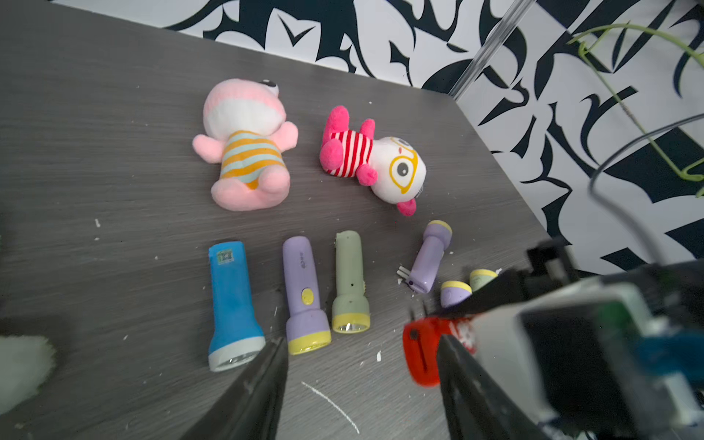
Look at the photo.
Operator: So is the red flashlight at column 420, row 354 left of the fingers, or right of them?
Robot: Right.
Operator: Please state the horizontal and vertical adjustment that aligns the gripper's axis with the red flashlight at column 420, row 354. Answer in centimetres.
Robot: You'd move 4 centimetres right and 6 centimetres down.
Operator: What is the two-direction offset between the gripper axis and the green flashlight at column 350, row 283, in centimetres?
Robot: Move 1 centimetre left and 12 centimetres down.
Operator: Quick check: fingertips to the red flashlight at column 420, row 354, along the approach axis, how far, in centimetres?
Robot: Something like 4 centimetres.
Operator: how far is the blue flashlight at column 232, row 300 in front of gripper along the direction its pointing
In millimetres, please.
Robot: That'd be 115 millimetres.
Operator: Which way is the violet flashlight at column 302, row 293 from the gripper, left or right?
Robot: Left, as far as I can tell.
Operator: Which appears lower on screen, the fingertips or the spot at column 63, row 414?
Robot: In the picture, the spot at column 63, row 414 appears lower than the fingertips.
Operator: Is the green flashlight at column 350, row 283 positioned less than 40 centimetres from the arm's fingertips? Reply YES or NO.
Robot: YES
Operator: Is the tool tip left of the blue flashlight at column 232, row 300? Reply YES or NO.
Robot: NO
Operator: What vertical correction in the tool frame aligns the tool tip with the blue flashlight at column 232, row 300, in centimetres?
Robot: Move the gripper 9 centimetres down.
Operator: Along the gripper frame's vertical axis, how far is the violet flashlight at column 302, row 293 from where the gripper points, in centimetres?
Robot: Go 11 centimetres down.
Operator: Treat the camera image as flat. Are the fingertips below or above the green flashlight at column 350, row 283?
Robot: The fingertips appear below the green flashlight at column 350, row 283 in the camera image.
